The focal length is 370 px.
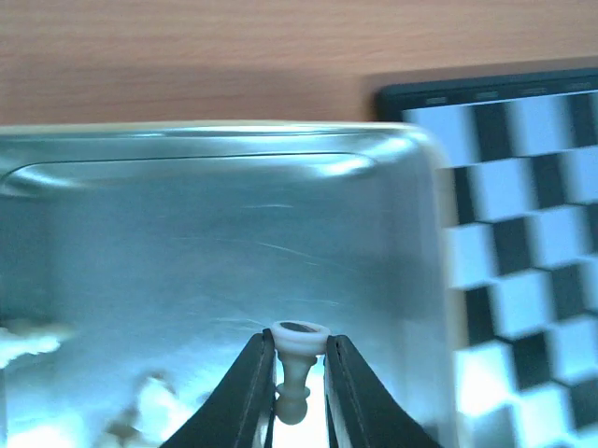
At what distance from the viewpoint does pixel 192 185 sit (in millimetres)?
173

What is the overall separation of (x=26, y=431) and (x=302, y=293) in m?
0.133

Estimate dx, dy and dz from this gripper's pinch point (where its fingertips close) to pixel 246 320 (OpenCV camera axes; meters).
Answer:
(-0.026, 0.011, 0.082)

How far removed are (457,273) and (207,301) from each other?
0.416 feet

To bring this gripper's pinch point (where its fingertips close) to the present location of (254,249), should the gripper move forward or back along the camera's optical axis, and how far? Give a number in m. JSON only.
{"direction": "forward", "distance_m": 0.084}

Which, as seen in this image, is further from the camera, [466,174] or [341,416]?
[466,174]

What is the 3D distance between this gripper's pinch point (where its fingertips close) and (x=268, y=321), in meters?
0.087

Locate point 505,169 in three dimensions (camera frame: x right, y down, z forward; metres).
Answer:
(0.114, -0.030, 0.197)

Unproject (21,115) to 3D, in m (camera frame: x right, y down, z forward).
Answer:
(-0.120, -0.048, 0.159)

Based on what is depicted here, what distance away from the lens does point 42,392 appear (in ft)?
0.511

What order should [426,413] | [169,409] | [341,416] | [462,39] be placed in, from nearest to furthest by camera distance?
[341,416] → [169,409] → [426,413] → [462,39]

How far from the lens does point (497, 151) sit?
0.197 meters

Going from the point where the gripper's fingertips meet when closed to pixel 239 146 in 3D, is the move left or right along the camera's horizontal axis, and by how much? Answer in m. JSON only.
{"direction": "left", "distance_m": 0.025}

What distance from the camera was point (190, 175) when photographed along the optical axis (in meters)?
0.172

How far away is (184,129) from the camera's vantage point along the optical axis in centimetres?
12.9

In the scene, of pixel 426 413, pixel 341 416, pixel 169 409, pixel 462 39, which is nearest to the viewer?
pixel 341 416

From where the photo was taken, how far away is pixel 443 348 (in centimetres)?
18.5

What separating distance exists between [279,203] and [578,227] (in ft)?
0.568

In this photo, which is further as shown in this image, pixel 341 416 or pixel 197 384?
pixel 197 384

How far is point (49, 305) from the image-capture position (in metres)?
0.157

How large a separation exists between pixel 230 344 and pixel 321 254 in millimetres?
63

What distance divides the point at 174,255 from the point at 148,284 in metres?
0.017

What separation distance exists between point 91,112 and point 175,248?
0.239 ft

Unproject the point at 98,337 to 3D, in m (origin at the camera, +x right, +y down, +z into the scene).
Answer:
(-0.088, 0.050, 0.162)

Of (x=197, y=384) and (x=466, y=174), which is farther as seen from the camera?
(x=466, y=174)

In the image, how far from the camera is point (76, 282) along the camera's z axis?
16.0cm

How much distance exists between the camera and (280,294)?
0.594 ft
